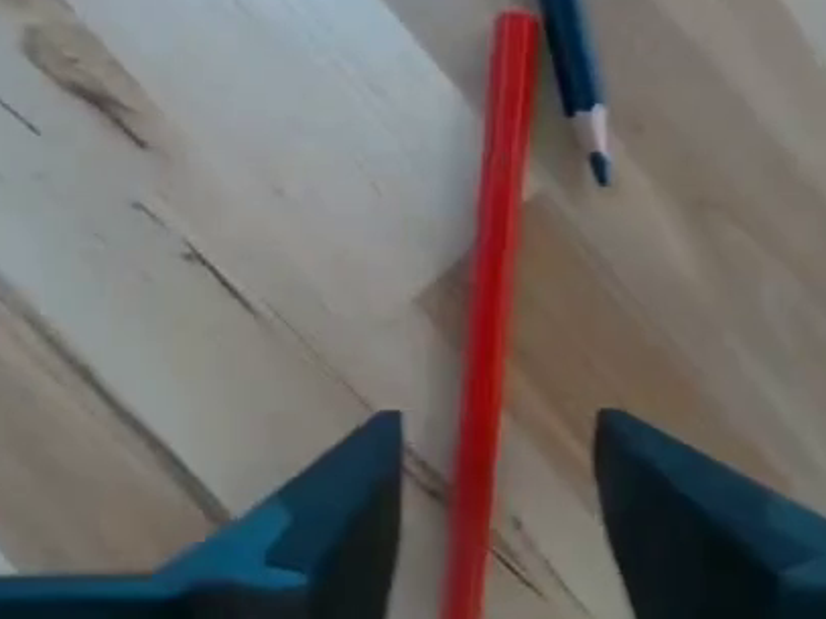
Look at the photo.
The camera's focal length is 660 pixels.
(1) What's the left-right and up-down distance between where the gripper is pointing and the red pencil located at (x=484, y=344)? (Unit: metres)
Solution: 0.004 m to the left / 0.012 m up
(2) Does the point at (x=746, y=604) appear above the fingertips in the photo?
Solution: no
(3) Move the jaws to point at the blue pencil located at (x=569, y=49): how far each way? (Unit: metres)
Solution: 0.011 m to the right / 0.060 m up
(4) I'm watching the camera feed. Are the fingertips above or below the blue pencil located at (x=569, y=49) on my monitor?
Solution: below
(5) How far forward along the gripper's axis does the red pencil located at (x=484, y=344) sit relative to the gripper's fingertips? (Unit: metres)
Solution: 0.012 m
